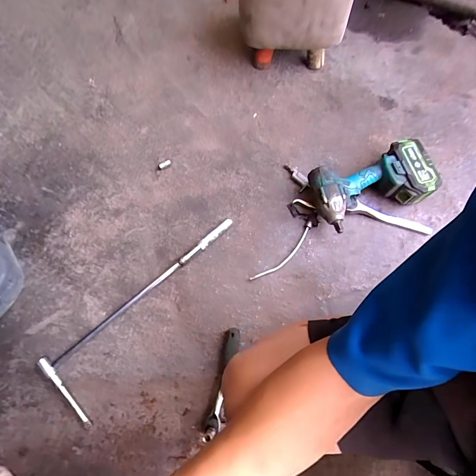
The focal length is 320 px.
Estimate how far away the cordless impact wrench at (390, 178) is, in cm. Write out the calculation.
Edge pixels: (308, 183), (441, 183)
True span across the line of sight: about 29.5 cm
Span in pixels = 441 - 308 = 133 px
Distance = focal length * true span / span in pixels = 320 * 29.5 / 133 = 71.0 cm
